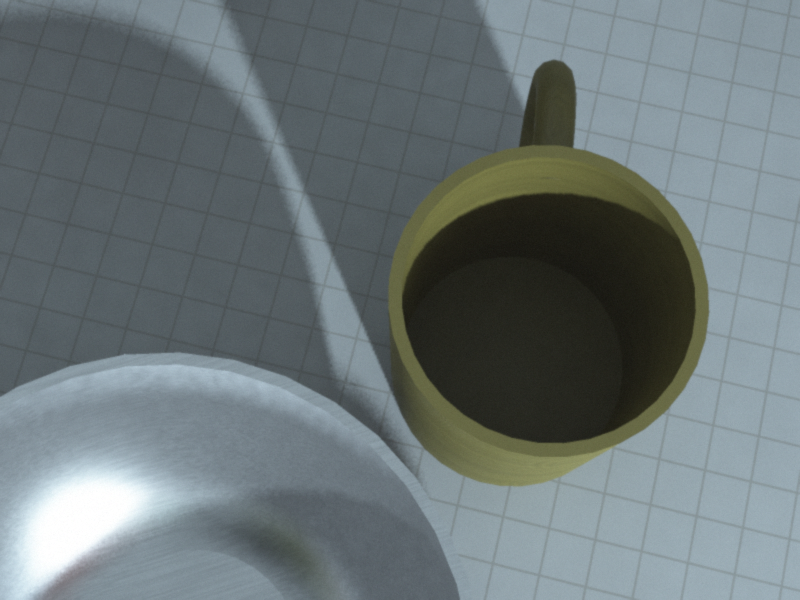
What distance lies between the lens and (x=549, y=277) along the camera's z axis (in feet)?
1.128

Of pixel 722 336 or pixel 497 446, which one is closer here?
pixel 497 446

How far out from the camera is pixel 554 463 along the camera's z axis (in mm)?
261

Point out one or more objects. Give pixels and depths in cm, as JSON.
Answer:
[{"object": "mug", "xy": [542, 304], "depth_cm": 34.2}]

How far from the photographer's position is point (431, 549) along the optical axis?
0.282 meters

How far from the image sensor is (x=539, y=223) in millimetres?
310

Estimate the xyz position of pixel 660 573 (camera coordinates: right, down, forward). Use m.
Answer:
(0.075, 0.079, 0.328)

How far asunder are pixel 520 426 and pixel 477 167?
0.329ft

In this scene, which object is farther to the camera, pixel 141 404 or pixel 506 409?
pixel 506 409

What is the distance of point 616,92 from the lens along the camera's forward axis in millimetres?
362

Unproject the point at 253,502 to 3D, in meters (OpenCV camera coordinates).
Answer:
(-0.041, 0.057, 0.322)

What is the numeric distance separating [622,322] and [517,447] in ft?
0.311

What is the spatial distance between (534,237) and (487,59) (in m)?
0.073

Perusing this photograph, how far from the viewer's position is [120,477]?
318 mm

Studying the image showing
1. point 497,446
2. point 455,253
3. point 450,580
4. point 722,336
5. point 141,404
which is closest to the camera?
point 497,446

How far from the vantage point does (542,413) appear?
0.334 metres

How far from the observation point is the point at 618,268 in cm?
30.8

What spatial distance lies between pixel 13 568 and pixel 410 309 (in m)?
0.130
